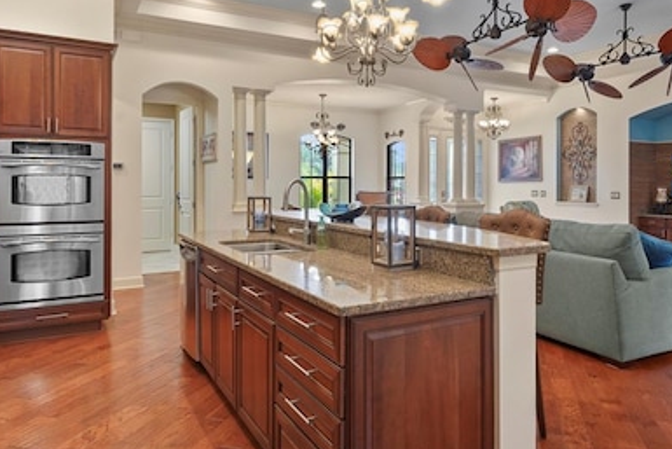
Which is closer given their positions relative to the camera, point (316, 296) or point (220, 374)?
point (316, 296)

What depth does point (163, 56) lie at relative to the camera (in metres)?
6.10

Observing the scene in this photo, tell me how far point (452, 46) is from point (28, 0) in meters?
3.66

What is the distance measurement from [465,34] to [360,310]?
6102 millimetres

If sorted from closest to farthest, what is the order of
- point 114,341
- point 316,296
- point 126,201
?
point 316,296, point 114,341, point 126,201

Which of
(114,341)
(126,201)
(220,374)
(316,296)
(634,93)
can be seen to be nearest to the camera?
(316,296)

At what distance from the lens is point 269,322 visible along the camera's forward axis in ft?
7.24

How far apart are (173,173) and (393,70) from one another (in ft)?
13.8

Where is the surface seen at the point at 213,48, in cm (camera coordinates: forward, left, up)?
(638, 149, 219)

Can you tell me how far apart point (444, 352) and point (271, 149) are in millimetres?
9718

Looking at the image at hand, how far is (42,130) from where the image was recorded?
4203mm

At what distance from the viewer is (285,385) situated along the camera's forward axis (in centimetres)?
208

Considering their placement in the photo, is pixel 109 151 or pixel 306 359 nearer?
pixel 306 359

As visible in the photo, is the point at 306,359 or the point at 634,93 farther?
the point at 634,93

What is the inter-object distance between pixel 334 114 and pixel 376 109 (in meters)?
1.04

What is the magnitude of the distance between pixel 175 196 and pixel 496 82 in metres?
5.85

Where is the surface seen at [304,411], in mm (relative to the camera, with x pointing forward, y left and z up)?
(1908, 107, -672)

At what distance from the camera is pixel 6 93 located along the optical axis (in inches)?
161

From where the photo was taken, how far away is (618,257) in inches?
134

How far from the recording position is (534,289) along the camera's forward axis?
76.6 inches

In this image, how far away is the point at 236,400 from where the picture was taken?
2697mm

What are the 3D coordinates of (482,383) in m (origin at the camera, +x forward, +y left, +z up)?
(1.86, -0.54, -0.57)

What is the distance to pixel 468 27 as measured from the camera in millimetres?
6454
